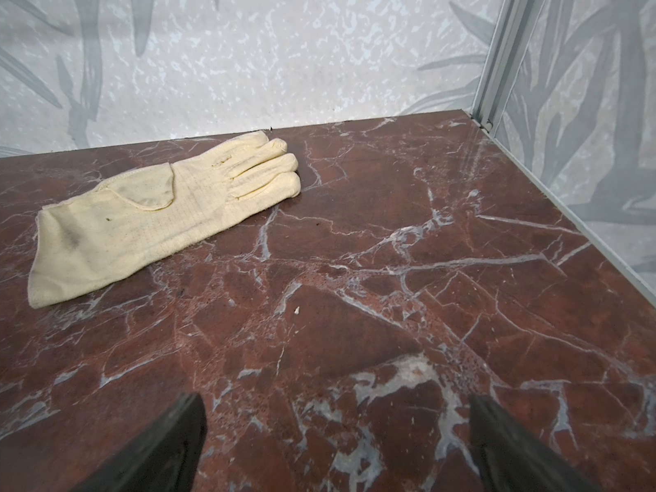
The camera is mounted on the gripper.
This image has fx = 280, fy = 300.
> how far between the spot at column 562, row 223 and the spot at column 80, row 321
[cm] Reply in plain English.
The distance from the spot at column 562, row 223 to the spot at column 80, row 321 is 40.1 cm.
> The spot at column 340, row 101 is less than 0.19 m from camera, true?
Nope.
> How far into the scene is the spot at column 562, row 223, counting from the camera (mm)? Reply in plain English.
The range from the camera to the spot at column 562, row 223 is 243 mm.
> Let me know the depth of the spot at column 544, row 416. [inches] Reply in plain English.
The camera sees the spot at column 544, row 416 at a depth of 5.9 in.
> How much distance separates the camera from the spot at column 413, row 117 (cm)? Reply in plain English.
The estimated depth of the spot at column 413, row 117 from the camera is 39.2 cm.
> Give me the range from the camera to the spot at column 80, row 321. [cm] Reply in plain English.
The estimated depth of the spot at column 80, row 321 from the camera is 20.9 cm.
